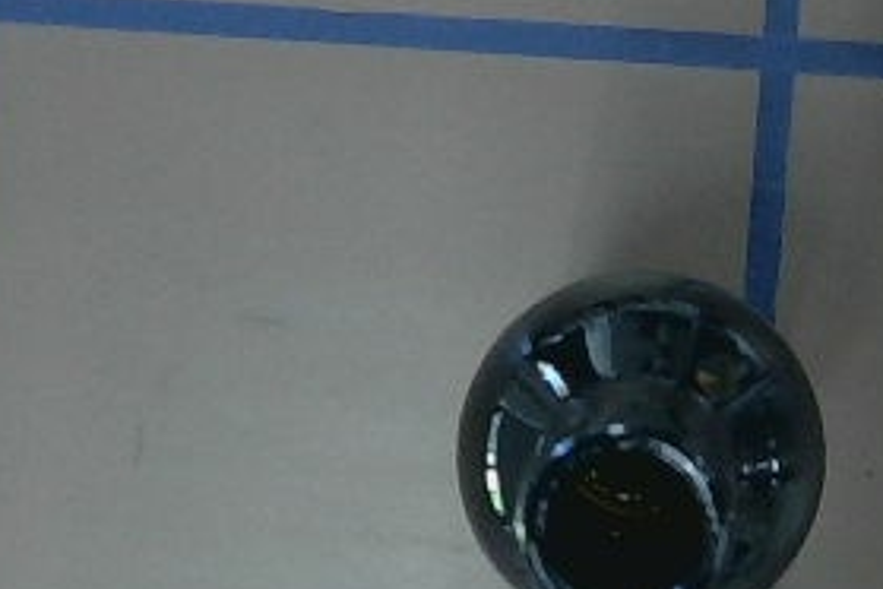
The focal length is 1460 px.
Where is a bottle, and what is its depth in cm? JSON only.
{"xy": [640, 457], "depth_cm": 22.6}
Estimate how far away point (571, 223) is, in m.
0.422
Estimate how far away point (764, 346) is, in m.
0.272
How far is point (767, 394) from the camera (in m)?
0.267
